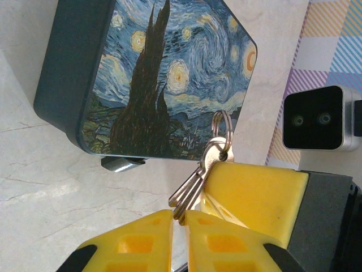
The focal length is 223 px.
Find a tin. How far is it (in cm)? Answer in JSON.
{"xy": [170, 73], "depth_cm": 14.7}
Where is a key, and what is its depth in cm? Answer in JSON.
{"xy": [195, 184], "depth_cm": 10.7}
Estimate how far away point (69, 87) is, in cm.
12.2
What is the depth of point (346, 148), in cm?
13.5
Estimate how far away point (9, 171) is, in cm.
15.8
